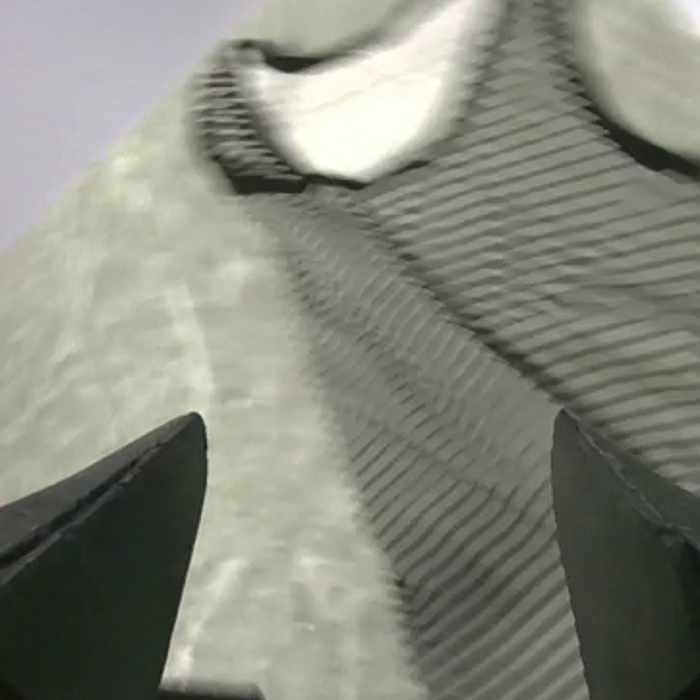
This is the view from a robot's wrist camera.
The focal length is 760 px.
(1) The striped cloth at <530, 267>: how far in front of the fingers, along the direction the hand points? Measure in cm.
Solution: 21.7 cm
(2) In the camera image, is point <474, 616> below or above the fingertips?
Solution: below
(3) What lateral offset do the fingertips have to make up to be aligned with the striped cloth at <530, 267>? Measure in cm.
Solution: right by 7.4 cm
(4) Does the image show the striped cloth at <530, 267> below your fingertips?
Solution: no
